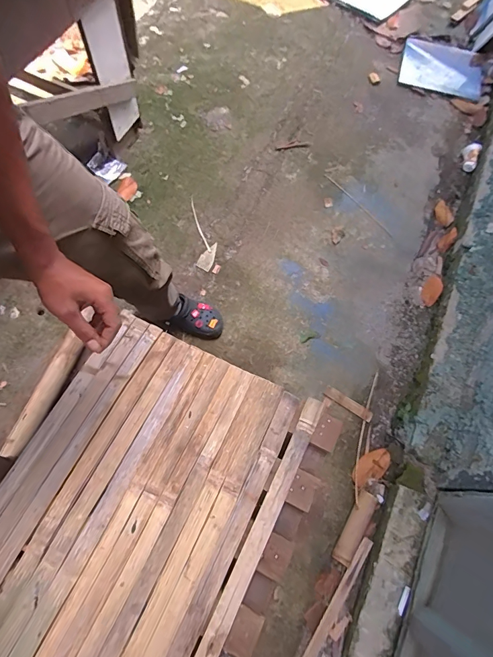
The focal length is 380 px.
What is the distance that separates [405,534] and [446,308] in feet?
2.14

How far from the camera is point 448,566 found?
809 mm

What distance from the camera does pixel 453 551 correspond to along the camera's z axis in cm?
82.6

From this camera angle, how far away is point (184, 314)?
3.760 ft

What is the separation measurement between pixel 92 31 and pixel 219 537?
4.246 ft

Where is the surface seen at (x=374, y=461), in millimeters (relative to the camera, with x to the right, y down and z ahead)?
(360, 375, 1055)

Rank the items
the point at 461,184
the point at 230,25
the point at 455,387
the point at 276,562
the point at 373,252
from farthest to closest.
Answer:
the point at 230,25
the point at 461,184
the point at 373,252
the point at 455,387
the point at 276,562

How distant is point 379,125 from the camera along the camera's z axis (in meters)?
1.55

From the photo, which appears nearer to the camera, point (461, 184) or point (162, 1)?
point (461, 184)

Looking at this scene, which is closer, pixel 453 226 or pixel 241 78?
pixel 453 226

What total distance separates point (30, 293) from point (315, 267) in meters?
0.94

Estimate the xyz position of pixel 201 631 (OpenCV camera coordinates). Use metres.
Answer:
(-0.066, 0.443, 0.548)

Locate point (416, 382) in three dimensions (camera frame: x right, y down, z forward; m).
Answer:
(0.510, 0.163, 1.129)

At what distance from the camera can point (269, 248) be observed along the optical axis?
4.358 feet

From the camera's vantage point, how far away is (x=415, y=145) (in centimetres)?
155.4

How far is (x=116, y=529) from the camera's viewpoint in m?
0.59

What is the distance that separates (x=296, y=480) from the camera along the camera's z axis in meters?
0.63

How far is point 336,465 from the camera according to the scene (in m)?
1.05

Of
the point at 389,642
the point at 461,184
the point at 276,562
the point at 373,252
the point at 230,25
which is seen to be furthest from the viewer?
the point at 230,25

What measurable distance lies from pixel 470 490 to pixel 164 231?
1.16m

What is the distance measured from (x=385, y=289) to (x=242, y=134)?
835 millimetres

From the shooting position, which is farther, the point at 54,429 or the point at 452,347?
the point at 452,347

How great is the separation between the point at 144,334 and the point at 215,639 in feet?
1.61
